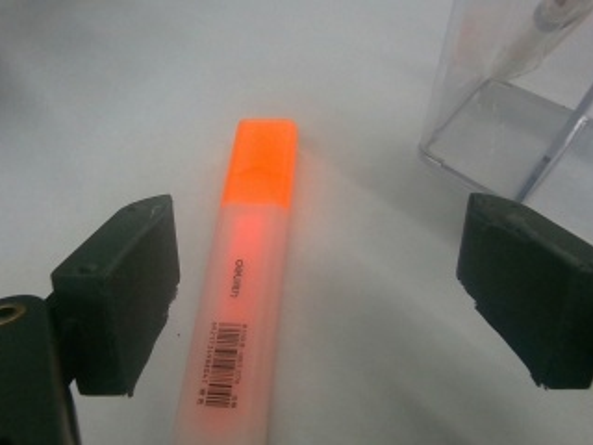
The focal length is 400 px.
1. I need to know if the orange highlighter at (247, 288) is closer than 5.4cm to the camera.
No
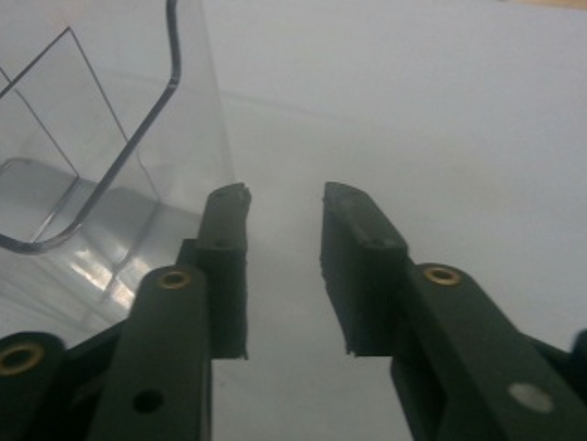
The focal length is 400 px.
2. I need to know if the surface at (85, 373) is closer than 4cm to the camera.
No
